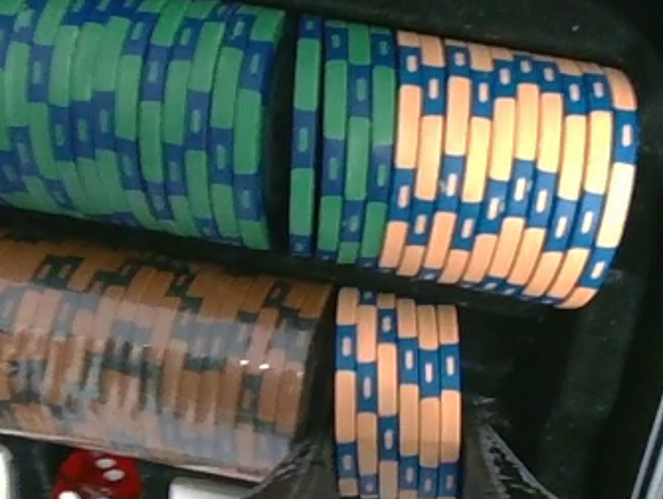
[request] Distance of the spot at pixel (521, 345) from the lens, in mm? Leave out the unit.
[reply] 143
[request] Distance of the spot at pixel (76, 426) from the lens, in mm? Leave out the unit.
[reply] 139
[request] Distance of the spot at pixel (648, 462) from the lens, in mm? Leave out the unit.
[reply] 118
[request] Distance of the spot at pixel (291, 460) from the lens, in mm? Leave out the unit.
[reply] 119
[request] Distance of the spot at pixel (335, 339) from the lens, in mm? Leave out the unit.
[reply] 138
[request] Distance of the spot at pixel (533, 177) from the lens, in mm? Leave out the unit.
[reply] 113
